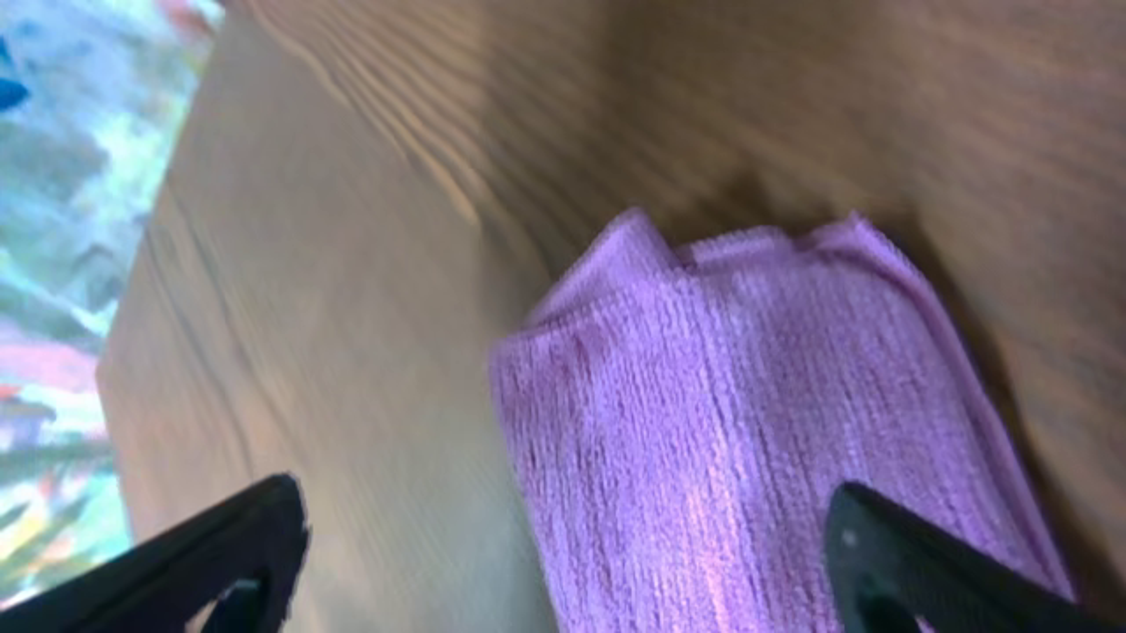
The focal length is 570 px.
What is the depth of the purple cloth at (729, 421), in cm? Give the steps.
True size ≈ 13.0 cm
Edge pixels: (510, 454), (978, 384)
Size in pixels = √((978 − 510)² + (454 − 384)²) = 473 px
Distance = focal length × true size / size in pixels = 570 × 13.0 / 473 = 15.7 cm
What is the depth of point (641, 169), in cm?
21.7
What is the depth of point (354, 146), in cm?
34.8
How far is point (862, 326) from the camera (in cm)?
14.4
